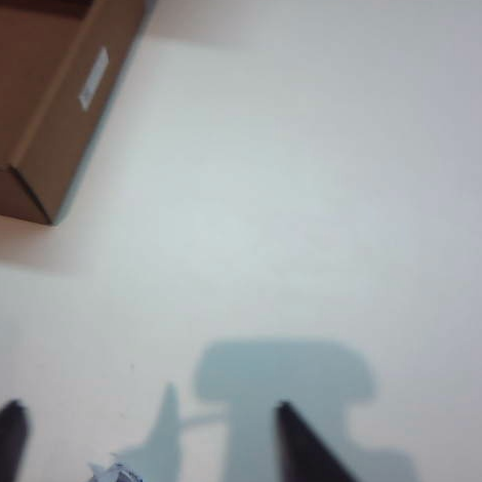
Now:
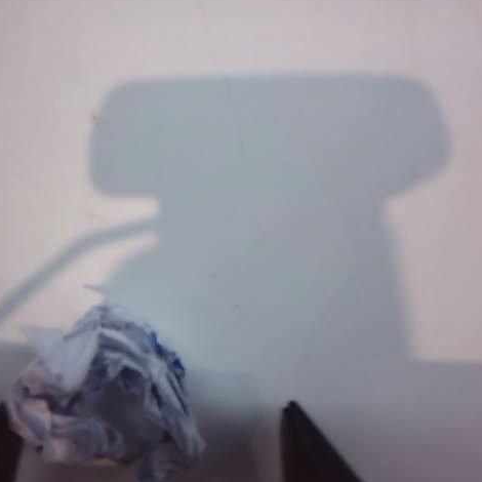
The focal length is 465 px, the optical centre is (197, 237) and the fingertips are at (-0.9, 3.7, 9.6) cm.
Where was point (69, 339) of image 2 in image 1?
[105, 473]
